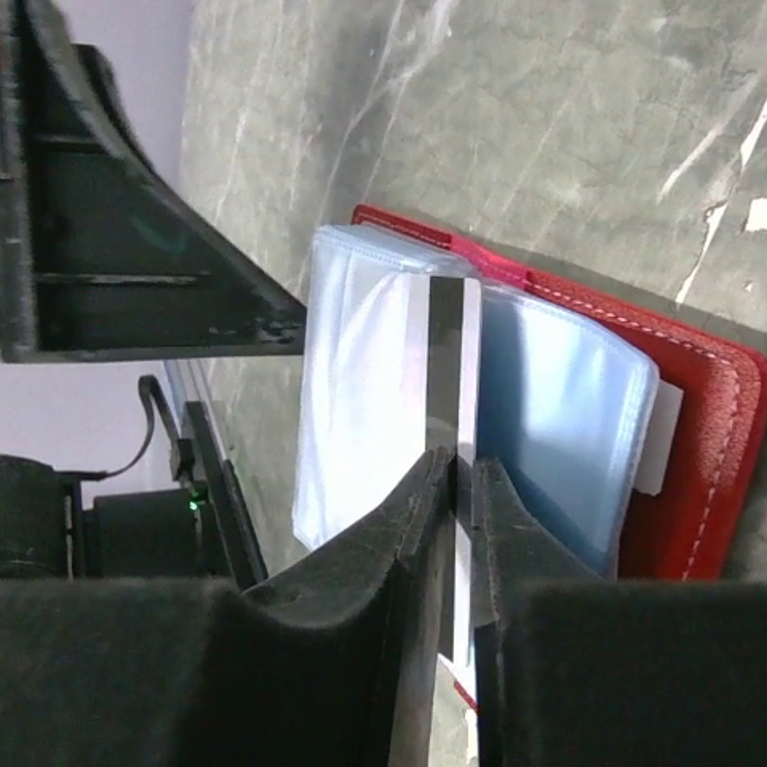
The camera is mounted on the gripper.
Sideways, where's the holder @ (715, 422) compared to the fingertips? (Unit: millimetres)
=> Right 41 millimetres.
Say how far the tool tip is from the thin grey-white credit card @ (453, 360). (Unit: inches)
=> 0.9 inches.
